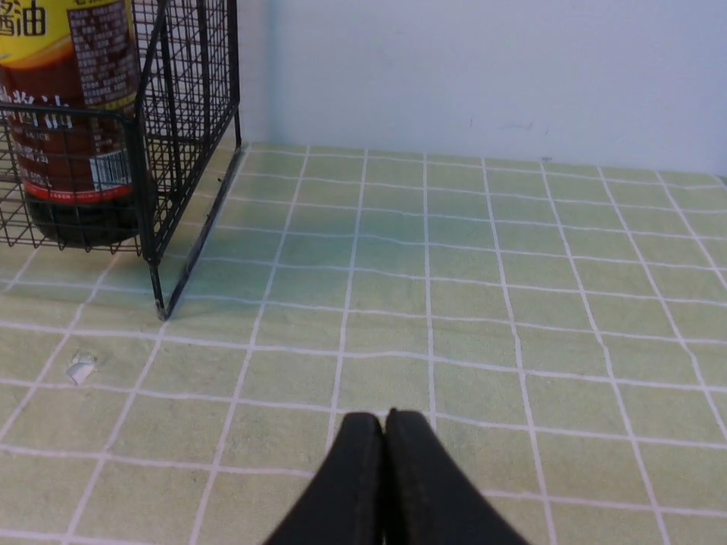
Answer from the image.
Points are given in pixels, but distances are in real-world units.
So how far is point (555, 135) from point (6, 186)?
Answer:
Approximately 44.7 centimeters
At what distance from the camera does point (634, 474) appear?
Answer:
Approximately 33.4 centimeters
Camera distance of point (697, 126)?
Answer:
Approximately 59.1 centimeters
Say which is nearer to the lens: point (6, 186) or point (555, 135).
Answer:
Point (6, 186)
